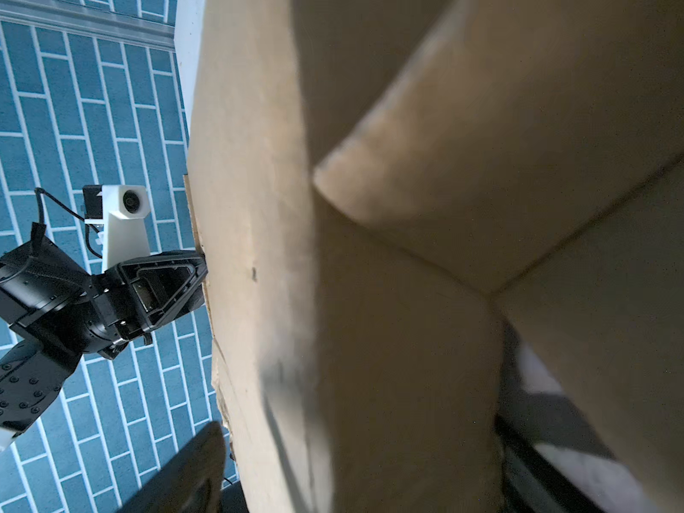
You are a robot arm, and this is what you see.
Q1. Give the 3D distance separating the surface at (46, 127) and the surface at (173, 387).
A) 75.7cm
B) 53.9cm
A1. B

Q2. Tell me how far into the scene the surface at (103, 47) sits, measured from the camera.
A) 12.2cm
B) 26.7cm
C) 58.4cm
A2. C

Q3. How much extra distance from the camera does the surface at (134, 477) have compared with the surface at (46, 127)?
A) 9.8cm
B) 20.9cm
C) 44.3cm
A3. A

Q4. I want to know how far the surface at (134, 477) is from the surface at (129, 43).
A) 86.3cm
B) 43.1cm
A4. A

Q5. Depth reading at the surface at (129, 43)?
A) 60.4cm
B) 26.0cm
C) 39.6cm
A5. A

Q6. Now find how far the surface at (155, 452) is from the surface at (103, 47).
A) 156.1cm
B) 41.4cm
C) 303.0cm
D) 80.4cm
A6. D

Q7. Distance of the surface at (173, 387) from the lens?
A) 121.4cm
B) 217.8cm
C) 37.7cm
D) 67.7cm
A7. D

